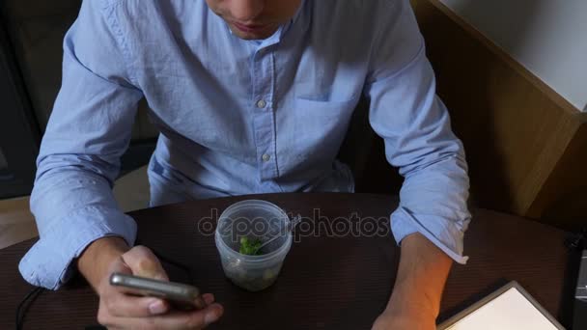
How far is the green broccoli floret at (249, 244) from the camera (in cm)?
65.6
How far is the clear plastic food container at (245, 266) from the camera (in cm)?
68.7
